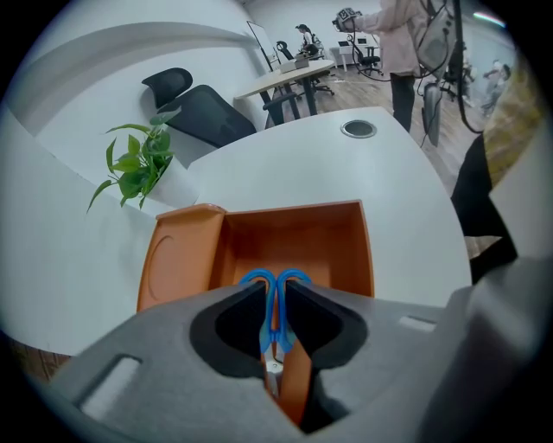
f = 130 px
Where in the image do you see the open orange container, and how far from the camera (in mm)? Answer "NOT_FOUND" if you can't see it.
x=260, y=234, 158 mm

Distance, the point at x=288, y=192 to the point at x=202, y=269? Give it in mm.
145 mm.

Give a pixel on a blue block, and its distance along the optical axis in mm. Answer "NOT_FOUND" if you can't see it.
NOT_FOUND

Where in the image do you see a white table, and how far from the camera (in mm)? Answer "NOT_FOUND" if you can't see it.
x=364, y=181, 150 mm

